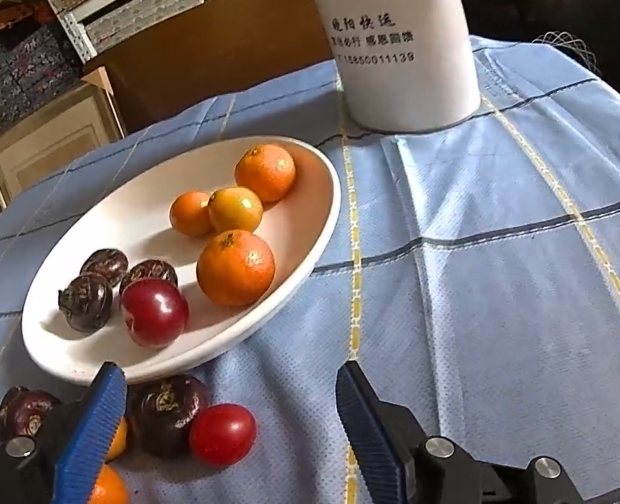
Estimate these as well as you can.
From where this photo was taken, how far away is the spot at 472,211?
25.1 cm
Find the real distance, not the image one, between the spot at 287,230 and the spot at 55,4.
122.5 cm
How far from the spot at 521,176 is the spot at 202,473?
28.0 cm
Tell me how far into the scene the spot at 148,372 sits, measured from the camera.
17.2 cm
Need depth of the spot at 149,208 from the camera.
35.5 cm
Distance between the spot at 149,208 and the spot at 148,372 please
22.2 cm
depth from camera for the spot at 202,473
16.5 cm
